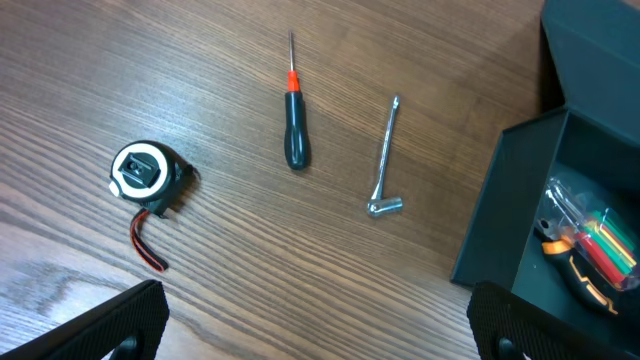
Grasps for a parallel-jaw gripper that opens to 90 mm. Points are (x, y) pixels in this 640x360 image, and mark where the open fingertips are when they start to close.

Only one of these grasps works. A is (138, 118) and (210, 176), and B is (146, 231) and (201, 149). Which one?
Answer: B

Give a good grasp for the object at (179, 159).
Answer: [[118, 146], [195, 201]]

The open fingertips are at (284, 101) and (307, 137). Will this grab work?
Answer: No

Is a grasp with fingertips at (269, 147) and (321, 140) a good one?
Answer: Yes

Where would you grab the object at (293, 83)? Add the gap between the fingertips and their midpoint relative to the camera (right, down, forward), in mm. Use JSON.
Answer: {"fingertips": [[274, 120], [317, 118]], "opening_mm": 42, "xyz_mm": [-24, -61, 323]}

